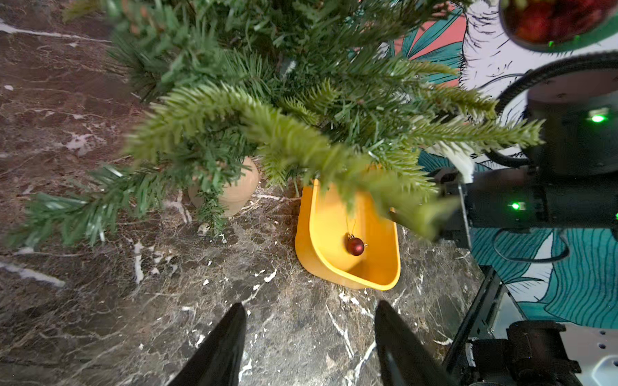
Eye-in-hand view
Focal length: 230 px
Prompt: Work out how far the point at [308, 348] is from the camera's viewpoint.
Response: I'd say 294 mm.

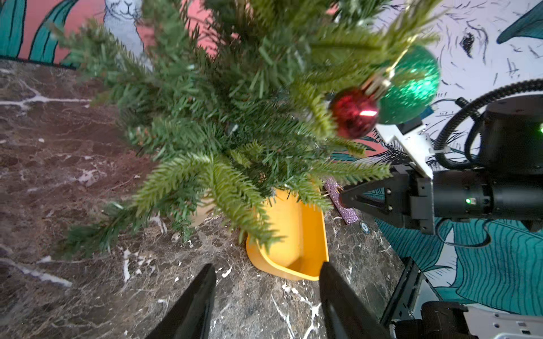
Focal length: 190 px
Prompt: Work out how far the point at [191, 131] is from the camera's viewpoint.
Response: I'd say 163 mm.

